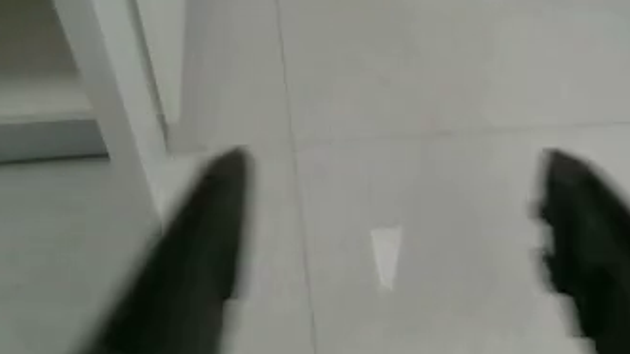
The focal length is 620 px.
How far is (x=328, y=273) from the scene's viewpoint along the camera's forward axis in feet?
2.661

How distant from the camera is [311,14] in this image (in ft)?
3.766

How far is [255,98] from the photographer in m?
1.019

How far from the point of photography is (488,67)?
1058 mm

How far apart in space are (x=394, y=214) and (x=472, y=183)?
131 mm

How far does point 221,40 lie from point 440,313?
61.8 cm

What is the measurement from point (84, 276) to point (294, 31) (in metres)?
0.552

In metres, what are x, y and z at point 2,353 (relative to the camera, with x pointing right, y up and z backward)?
(-0.371, -0.211, -0.765)

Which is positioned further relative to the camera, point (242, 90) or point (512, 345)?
point (242, 90)

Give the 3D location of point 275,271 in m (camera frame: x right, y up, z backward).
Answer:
(-0.051, -0.124, -0.818)

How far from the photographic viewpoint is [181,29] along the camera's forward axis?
1074 mm

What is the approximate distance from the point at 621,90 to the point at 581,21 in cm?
18.2

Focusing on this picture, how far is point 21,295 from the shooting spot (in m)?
0.812

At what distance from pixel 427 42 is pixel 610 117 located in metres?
0.333

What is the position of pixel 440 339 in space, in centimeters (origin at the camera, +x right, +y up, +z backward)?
(15.4, -20.0, -75.0)

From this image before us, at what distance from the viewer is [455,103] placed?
1002mm

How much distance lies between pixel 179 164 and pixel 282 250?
217 mm

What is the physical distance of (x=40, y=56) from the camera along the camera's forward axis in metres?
0.913

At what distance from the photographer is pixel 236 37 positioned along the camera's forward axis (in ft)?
3.655

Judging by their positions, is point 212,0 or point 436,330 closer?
point 436,330
